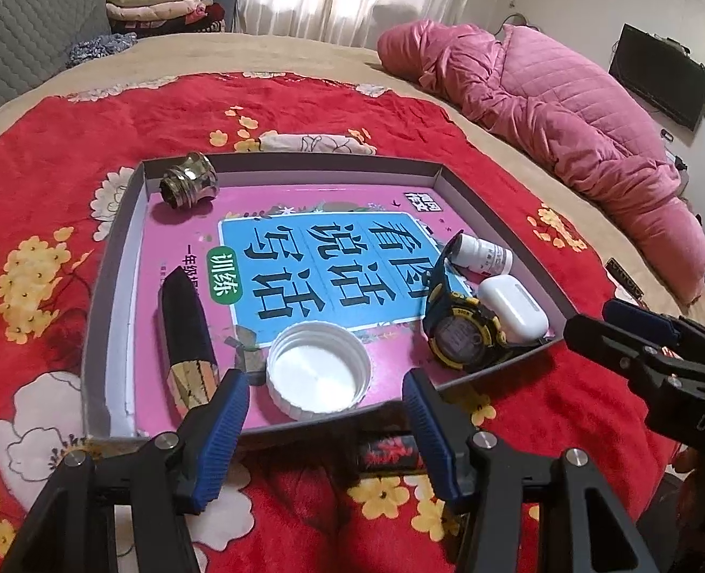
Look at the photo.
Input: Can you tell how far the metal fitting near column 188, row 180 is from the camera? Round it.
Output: Depth: 20 centimeters.
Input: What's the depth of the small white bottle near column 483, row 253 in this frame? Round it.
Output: About 24 centimeters.
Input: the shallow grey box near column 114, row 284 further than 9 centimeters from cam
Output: Yes.
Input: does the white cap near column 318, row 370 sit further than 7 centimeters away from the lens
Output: Yes.
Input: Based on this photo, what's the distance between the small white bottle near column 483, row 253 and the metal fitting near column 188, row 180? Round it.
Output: Around 22 centimeters.
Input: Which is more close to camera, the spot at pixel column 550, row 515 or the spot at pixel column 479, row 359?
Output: The spot at pixel column 550, row 515 is the nearer one.
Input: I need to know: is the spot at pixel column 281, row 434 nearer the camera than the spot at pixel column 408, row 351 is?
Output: Yes.
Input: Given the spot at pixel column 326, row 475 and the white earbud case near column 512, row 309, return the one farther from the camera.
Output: The white earbud case near column 512, row 309 sits farther back.
